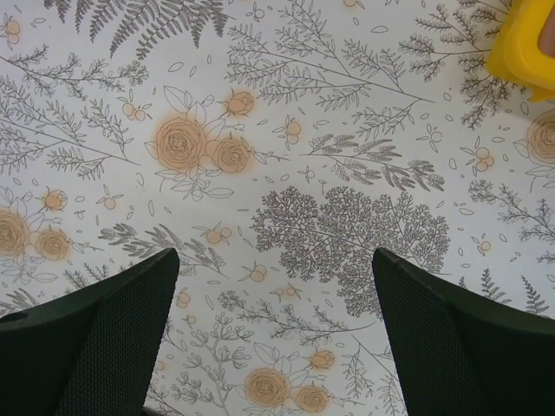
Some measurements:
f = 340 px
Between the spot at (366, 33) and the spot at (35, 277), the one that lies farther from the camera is the spot at (35, 277).
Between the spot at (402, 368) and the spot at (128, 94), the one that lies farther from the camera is the spot at (128, 94).
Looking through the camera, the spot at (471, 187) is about 25.7 centimeters away.
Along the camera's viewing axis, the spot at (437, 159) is 25.5 centimeters out.
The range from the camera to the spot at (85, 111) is 26.5 centimeters.
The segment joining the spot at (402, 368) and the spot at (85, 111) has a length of 27.8 centimeters.
